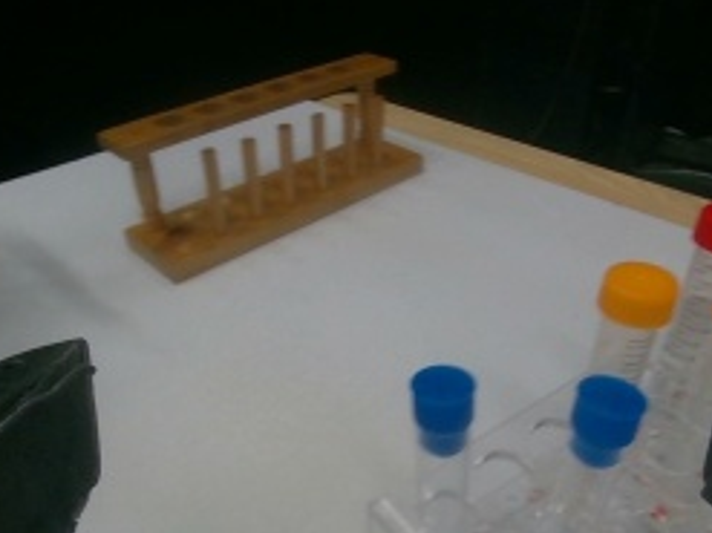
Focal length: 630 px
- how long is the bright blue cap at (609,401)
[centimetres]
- 2.1 cm
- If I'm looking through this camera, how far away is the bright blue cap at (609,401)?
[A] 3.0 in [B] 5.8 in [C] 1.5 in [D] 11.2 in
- [B] 5.8 in
